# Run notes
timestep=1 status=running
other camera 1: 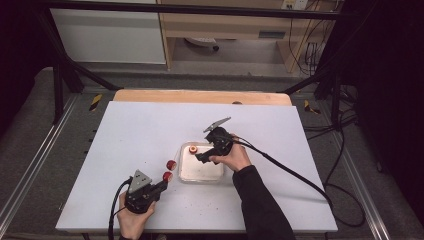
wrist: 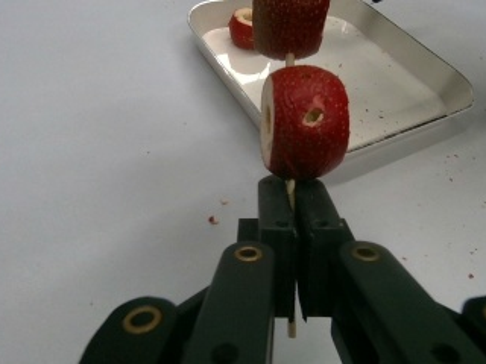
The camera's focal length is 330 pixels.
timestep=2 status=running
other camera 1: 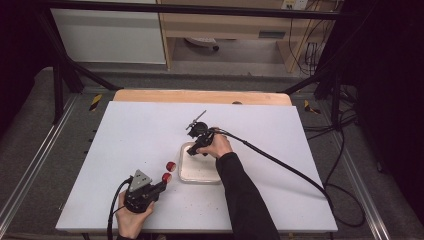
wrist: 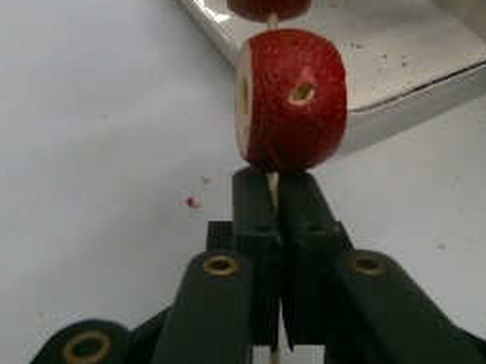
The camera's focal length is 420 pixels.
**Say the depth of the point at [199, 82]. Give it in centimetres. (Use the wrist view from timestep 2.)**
17.0 cm

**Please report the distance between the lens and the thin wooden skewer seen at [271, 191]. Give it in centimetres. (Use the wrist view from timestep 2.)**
9.4 cm

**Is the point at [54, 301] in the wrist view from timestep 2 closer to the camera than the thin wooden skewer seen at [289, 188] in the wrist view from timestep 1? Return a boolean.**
False

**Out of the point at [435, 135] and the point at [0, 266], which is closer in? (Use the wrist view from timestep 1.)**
The point at [0, 266]

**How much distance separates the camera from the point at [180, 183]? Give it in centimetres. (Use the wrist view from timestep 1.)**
15.3 cm

